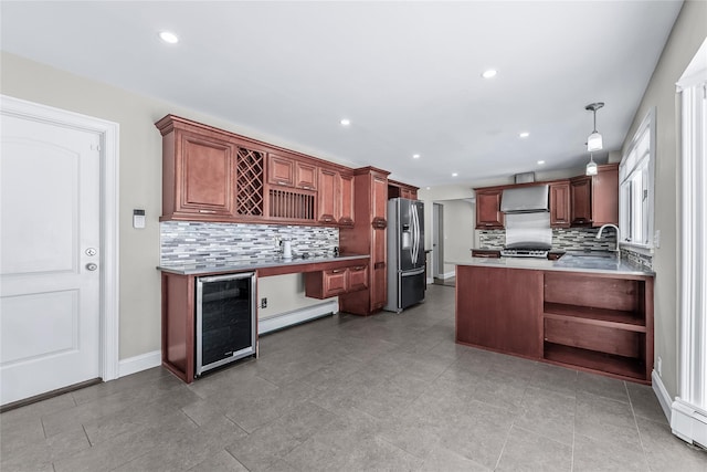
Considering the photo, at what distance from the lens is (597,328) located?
2873 mm

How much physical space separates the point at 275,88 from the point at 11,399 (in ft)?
10.1

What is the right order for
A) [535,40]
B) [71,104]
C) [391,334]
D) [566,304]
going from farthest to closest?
[391,334], [566,304], [71,104], [535,40]

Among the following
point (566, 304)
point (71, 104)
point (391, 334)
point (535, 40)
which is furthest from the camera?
point (391, 334)

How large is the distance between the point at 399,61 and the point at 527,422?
8.54 feet

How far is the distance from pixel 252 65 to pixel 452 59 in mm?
1485

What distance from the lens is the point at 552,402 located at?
2148mm

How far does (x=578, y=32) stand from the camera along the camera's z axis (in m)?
1.89

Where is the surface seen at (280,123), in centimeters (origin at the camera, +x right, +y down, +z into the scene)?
(-84, -128, 343)

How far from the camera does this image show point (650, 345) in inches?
94.6

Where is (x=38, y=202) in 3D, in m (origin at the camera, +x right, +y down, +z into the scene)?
(-2.40, -0.25, 2.29)

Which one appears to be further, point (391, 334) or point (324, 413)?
point (391, 334)

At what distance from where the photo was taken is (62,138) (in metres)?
2.40

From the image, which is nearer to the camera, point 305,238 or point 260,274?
point 260,274

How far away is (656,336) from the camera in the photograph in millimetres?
2295

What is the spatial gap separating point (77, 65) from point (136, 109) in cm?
48

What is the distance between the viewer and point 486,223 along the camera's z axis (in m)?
6.36

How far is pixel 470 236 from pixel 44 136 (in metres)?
8.15

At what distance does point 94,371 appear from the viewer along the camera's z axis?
2.54m

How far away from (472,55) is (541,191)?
4.37 meters

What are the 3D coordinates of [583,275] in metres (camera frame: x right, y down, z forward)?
(2.11, 0.36, 2.75)

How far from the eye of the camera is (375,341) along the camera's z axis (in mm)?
3459
